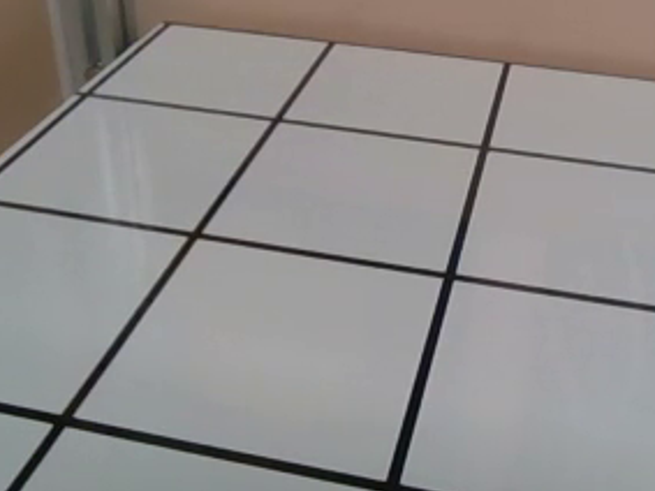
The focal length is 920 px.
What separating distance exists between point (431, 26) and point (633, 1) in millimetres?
109

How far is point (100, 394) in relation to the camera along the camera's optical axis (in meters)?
0.290

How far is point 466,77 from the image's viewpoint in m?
0.473

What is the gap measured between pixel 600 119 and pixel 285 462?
25.4cm

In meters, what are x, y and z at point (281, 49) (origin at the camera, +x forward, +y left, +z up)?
(0.503, 0.025, 0.108)

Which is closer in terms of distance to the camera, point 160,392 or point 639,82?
point 160,392

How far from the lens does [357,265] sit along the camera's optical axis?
343 mm

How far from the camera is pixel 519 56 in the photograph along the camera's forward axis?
0.495 metres

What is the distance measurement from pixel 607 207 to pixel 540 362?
103 millimetres

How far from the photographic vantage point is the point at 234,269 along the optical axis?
341 mm

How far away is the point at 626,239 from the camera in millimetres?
353

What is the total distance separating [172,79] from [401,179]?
0.491 ft

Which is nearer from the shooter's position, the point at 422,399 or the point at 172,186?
the point at 422,399

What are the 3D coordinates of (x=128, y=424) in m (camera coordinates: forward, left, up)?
(0.279, 0.058, -0.053)

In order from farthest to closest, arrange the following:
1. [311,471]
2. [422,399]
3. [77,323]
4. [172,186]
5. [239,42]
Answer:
1. [239,42]
2. [172,186]
3. [77,323]
4. [422,399]
5. [311,471]

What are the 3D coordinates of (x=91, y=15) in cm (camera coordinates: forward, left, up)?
(51.8, 13.3, 13.0)

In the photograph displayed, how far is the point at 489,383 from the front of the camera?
0.291 meters

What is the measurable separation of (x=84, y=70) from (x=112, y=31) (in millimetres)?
29

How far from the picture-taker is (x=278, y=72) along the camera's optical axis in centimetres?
48.0

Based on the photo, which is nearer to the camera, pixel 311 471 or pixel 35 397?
pixel 311 471

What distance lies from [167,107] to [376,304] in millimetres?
180

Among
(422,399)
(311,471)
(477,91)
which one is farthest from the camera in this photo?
(477,91)

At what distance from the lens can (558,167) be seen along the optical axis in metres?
0.399
